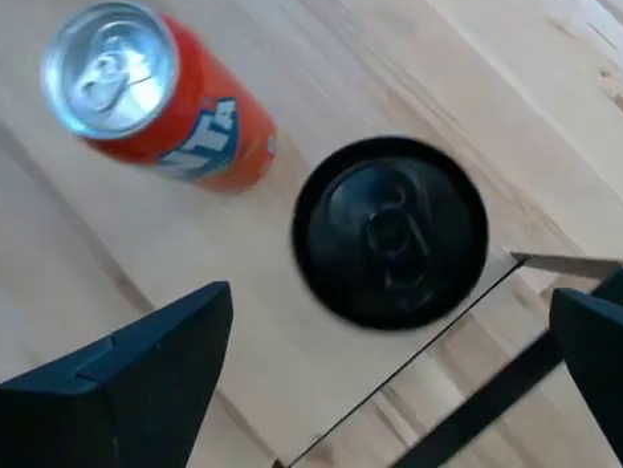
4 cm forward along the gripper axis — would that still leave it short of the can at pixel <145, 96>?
Yes
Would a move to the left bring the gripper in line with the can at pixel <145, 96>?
Yes
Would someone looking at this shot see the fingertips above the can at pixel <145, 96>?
No
